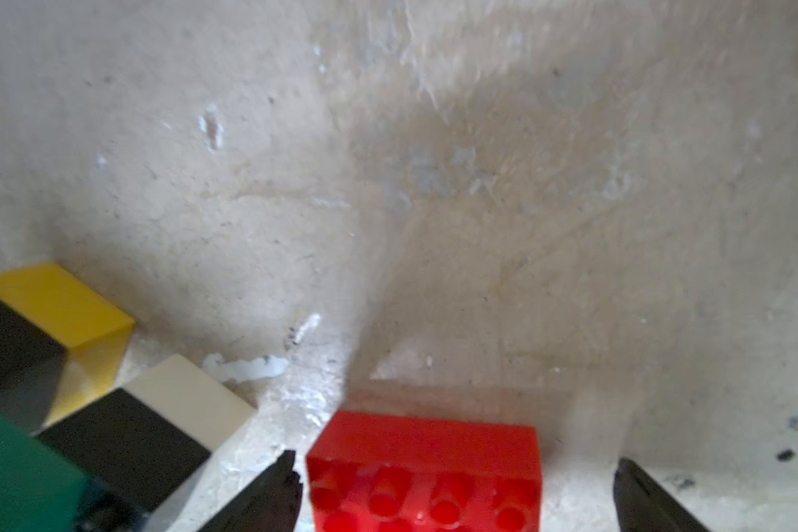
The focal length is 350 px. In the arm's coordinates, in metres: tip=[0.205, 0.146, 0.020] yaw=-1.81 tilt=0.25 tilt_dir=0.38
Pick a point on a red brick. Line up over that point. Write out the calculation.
Red brick: pixel (427, 484)
Spot straight below the gripper: (451, 481)
Offset right in the picture ≈ -0.006 m
Offset up in the picture ≈ 0.003 m
Picture right, in the arm's axes = (cos(yaw), sin(yaw)) = (cos(-1.81), sin(-1.81)) = (-0.237, -0.972)
Picture up, in the arm's axes = (-sin(yaw), cos(yaw)) = (0.972, -0.237)
Move = offset right × picture right + offset up × picture up = -0.006 × (-0.237, -0.972) + 0.003 × (0.972, -0.237) = (0.004, 0.005) m
Goal = tip + move = (0.205, 0.146) + (0.004, 0.005) = (0.209, 0.151) m
Length of the move = √(0.004² + 0.005²) = 0.006 m
Lined up already (within 0.02 m)? 0.006 < 0.02, so yes
